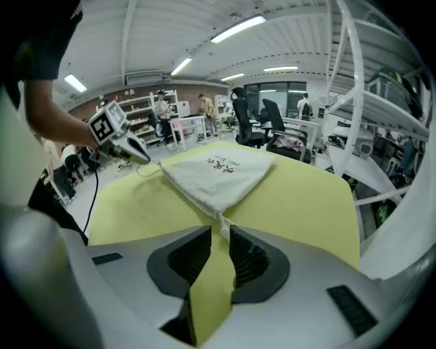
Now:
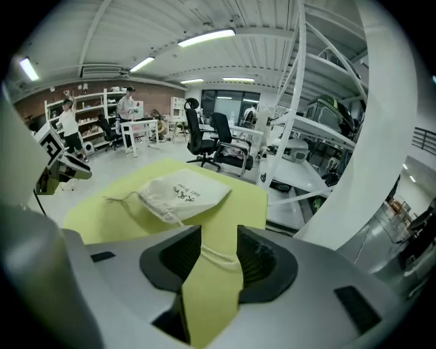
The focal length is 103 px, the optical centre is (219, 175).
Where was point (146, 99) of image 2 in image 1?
[191, 99]
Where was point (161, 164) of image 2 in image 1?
[214, 147]
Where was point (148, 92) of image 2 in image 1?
[192, 92]
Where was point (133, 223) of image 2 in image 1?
[176, 206]
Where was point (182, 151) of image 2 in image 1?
[229, 146]
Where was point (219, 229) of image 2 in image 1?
[306, 227]
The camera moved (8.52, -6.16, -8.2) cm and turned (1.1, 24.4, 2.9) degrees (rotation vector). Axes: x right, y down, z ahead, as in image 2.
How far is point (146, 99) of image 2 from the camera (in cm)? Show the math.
In image 1: (191, 99)
Lens distortion: too large to triangulate
Estimated depth ≈ 343.0 cm
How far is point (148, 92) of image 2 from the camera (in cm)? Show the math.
In image 1: (192, 92)
Lens distortion: too large to triangulate
Estimated depth ≈ 331.4 cm
